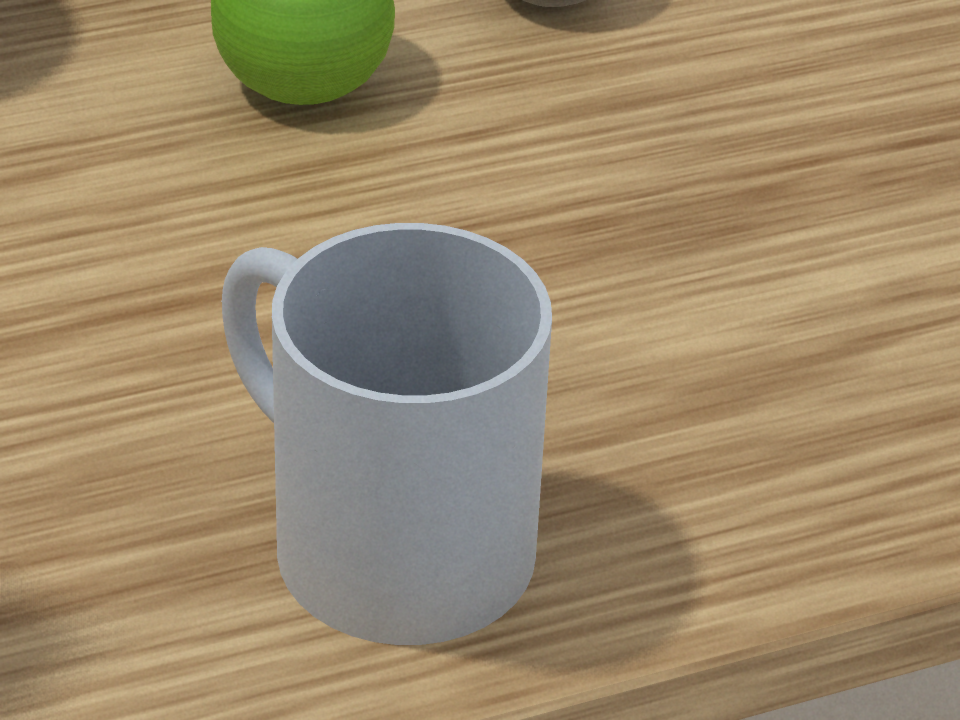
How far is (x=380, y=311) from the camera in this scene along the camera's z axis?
760 mm

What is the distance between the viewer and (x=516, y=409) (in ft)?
2.318

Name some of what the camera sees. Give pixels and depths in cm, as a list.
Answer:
- mug [393, 470]: 70.4 cm

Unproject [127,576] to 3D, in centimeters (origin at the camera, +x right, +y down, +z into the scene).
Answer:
(-10.1, 6.2, 76.4)

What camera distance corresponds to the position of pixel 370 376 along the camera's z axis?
2.543 ft

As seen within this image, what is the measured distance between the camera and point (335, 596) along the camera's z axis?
0.743 m

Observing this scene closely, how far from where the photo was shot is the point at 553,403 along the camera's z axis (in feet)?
2.711

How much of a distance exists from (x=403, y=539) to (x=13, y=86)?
0.302 meters

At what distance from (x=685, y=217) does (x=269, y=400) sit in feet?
0.607

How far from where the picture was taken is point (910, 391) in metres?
0.836

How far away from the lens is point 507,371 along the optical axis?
27.50 inches

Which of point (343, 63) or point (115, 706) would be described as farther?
point (343, 63)

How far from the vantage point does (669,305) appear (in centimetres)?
86.4

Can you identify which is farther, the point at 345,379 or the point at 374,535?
the point at 345,379

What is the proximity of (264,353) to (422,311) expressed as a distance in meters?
0.054

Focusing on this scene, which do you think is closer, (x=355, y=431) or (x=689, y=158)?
(x=355, y=431)

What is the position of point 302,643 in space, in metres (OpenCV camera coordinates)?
(-0.050, 0.079, 0.747)

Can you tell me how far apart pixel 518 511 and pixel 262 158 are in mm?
228
